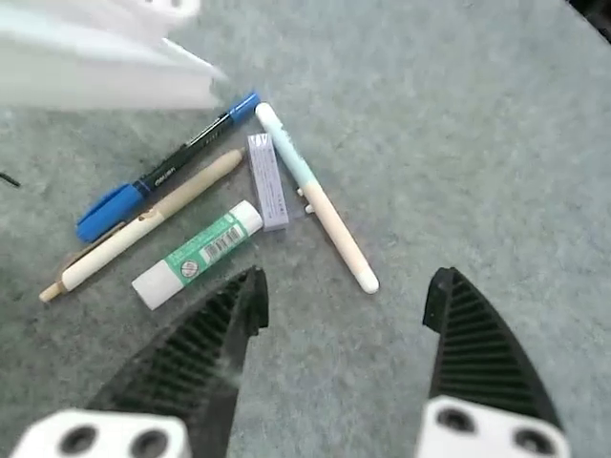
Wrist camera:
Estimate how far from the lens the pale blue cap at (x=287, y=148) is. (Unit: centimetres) 28.0
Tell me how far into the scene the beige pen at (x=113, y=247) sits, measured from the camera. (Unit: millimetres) 246
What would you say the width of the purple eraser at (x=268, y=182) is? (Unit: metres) 0.016
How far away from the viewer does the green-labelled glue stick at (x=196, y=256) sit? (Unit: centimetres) 24.9
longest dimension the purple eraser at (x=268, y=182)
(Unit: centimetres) 6.2
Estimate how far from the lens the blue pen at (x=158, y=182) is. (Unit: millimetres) 264
